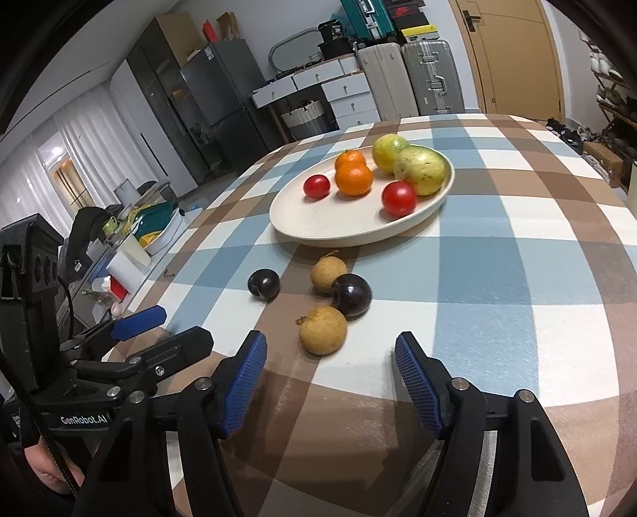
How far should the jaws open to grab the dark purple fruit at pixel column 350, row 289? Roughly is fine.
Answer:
Approximately 26 millimeters.
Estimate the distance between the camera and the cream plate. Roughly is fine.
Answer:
Approximately 253 millimeters.
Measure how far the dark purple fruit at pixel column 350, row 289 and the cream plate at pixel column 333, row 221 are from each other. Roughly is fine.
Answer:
Approximately 117 millimeters.
